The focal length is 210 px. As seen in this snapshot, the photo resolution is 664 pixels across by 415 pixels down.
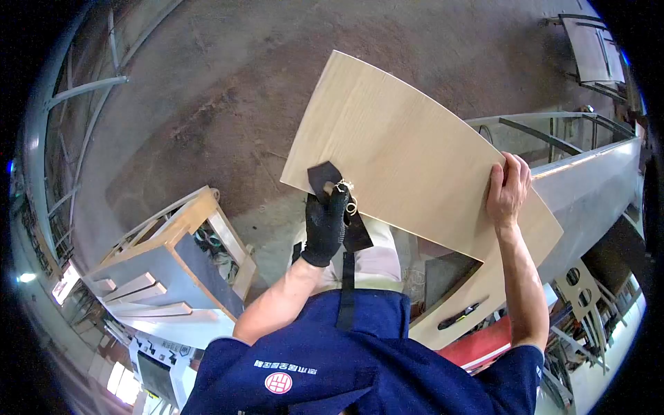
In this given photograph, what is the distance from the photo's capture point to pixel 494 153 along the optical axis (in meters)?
0.292

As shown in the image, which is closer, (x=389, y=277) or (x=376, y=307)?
(x=376, y=307)

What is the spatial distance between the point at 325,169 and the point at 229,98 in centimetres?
101.6

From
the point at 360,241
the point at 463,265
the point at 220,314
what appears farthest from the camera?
the point at 220,314

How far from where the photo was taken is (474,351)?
1116mm

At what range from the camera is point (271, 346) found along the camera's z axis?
0.257 meters

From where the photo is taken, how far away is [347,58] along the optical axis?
23.4 centimetres

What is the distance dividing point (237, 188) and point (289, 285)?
1.065 metres

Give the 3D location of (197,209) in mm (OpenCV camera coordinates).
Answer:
(-683, 11, 912)

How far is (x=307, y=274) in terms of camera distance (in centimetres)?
34.4

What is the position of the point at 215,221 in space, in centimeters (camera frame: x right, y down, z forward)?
(-64.8, 7.4, 103.9)

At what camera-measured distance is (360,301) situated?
477 mm

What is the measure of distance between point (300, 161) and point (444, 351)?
162.2 cm

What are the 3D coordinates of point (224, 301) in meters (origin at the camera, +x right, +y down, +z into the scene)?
(-0.344, 0.296, 0.562)

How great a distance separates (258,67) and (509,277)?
1.257 m

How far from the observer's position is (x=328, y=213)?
331 millimetres

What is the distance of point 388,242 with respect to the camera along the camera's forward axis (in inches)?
26.09

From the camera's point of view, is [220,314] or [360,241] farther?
[220,314]

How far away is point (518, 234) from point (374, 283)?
371 mm

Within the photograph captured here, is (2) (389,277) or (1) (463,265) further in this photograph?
(2) (389,277)

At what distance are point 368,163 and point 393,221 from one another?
0.379ft

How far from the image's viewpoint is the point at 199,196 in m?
0.913

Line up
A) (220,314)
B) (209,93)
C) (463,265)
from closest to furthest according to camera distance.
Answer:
(463,265) → (220,314) → (209,93)
